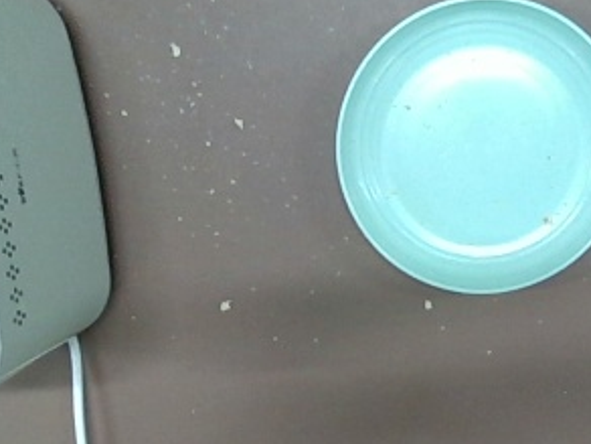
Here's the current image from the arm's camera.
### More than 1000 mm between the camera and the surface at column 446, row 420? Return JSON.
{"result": false}

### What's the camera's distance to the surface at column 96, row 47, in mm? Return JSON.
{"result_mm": 581}

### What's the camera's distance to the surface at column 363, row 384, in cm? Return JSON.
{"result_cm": 58.7}

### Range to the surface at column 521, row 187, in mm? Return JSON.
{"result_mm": 538}

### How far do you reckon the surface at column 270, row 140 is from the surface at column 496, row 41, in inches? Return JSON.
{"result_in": 6.7}

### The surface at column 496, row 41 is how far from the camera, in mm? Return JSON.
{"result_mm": 523}

